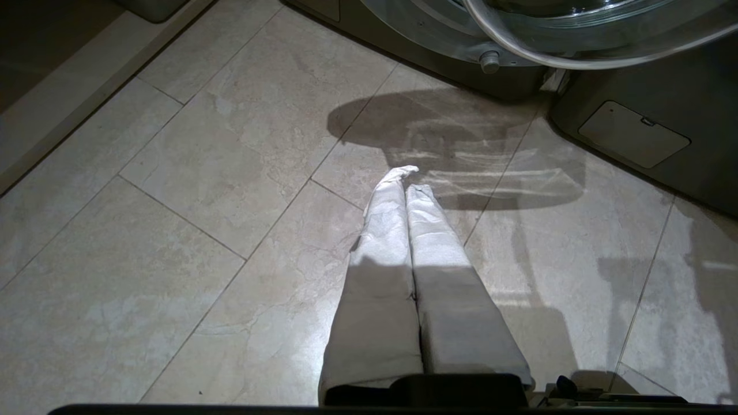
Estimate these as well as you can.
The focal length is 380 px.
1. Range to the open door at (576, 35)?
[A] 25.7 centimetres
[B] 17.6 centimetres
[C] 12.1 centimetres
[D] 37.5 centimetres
D
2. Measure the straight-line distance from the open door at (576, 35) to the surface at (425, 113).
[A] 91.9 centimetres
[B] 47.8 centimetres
B
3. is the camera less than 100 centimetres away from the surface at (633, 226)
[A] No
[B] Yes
B
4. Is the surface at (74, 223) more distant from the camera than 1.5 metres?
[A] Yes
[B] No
B
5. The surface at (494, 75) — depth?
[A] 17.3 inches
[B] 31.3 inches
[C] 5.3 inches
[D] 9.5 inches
B
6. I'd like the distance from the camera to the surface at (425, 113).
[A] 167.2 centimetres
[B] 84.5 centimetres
B
